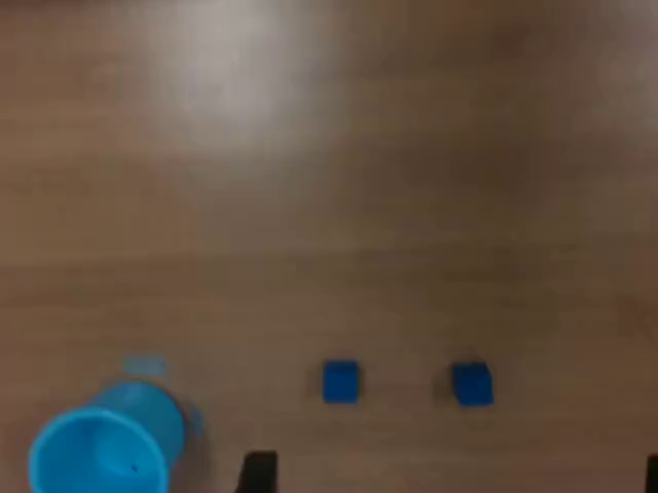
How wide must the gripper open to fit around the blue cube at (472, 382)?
2.8 cm.
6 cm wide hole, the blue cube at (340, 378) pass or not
Yes.
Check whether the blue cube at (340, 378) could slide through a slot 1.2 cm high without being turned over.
No.
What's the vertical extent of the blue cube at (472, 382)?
2.9 cm.
